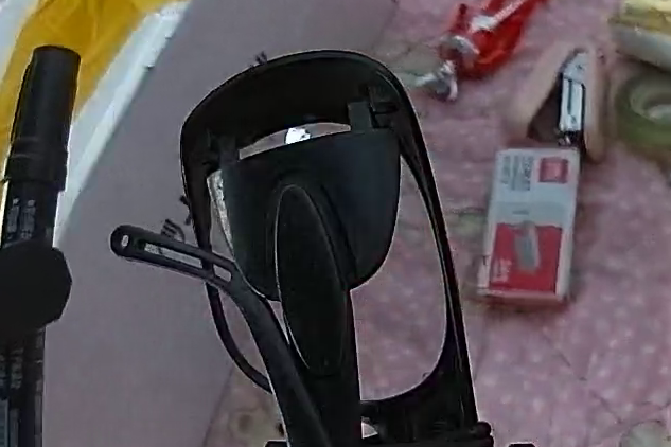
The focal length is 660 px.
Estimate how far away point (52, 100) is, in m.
0.13
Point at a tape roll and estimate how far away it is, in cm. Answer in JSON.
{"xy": [665, 113], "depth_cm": 27.3}
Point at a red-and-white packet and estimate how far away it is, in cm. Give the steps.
Location: (535, 184)
Opposite edges: (487, 222), (573, 229)
Apparent size = √((573 - 487)² + (229 - 222)²) = 86 px
Actual size ≈ 3.7 cm
Depth = focal length · actual size / apparent size = 660 · 3.7 / 86 = 28.4 cm
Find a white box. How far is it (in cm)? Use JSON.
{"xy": [135, 361], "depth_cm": 26.3}
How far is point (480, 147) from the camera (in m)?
0.31
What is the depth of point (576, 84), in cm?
28.5
